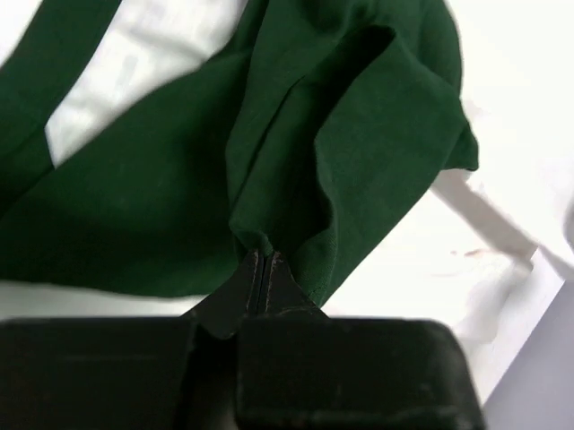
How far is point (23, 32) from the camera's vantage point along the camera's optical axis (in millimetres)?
151

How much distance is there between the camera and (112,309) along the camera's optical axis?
0.216 metres

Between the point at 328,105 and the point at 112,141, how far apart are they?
0.113 metres

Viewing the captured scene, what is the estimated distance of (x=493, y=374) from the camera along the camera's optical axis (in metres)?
0.679

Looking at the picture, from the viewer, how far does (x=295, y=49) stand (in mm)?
183

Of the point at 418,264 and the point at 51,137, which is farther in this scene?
the point at 418,264

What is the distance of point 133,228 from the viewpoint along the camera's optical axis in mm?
196

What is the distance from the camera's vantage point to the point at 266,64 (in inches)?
7.16

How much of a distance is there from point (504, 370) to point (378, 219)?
71.7 cm

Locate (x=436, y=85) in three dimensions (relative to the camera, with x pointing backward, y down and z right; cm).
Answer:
(-19.8, -7.5, 8.9)

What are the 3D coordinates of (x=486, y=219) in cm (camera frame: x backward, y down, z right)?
(-42.0, 0.2, 24.8)

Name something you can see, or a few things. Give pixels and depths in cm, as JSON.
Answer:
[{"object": "green cloth", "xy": [296, 161], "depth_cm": 18.0}]

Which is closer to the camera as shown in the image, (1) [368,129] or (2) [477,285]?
(1) [368,129]

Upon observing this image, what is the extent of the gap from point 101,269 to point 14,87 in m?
0.099

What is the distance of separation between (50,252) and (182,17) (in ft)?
0.457

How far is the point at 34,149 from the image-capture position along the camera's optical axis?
0.549ft

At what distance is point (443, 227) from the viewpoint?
0.379 meters

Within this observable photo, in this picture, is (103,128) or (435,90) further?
(435,90)
